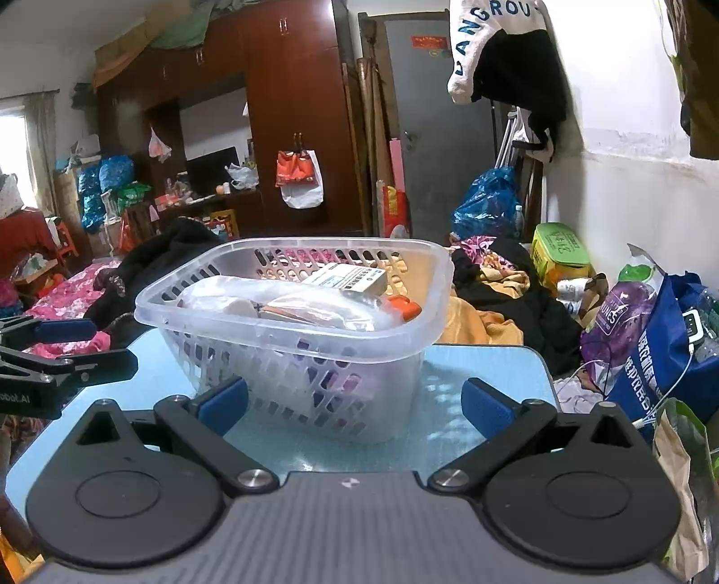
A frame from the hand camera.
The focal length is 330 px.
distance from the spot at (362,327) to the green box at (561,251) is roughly 1.023m
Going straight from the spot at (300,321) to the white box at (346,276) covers 0.095m.
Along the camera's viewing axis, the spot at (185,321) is 0.247m out.
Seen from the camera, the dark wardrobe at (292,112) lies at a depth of 2.180m.
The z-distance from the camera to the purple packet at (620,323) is 0.611m.
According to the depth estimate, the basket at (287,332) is 0.214m from the camera.
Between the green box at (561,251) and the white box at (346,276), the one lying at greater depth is the green box.
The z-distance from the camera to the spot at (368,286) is 0.308m.
